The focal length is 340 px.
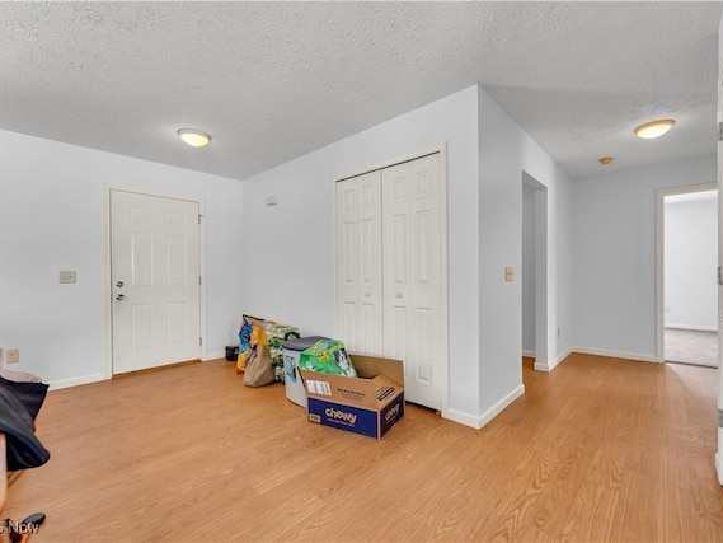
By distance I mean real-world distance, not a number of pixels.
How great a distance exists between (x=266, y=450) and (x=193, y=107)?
8.38ft

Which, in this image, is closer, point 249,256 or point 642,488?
point 642,488

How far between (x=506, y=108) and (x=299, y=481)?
2.95 meters

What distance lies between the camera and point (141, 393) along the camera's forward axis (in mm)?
3278

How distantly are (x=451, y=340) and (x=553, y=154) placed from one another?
259 cm

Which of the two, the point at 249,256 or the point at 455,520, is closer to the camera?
the point at 455,520

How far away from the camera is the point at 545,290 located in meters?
3.73

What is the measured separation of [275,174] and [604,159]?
12.6 feet

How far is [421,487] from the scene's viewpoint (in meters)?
1.75

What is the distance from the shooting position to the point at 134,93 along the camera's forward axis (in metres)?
2.52

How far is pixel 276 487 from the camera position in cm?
179

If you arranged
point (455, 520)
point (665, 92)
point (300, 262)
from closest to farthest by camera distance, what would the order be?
point (455, 520), point (665, 92), point (300, 262)

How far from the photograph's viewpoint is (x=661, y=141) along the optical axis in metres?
3.30

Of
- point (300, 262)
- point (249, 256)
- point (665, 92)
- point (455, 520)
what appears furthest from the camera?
point (249, 256)

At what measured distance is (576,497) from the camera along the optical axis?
1627 millimetres

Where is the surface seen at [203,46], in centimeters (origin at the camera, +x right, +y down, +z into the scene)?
(-89, -128, 199)

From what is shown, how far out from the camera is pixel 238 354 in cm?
435

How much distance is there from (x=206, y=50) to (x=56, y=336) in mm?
3119

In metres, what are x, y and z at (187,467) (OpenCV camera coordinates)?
(-0.99, 1.12, 2.01)

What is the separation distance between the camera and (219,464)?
2.02m

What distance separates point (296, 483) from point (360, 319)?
1.56 m

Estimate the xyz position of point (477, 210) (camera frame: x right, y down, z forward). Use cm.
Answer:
(81, -43, 236)

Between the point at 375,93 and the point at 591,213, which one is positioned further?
the point at 591,213
